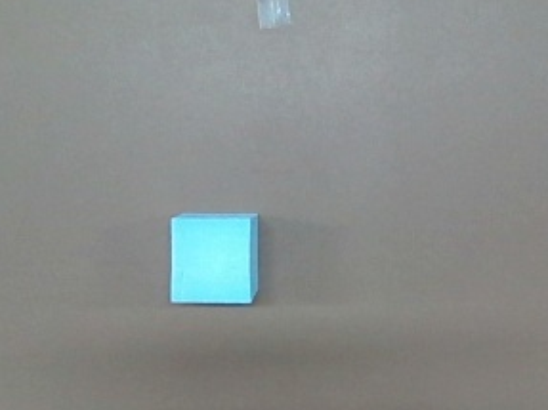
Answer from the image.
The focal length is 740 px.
Q: I'm curious how wide the blue block located at (214, 248) is. (in centimetres)
A: About 6.1 centimetres
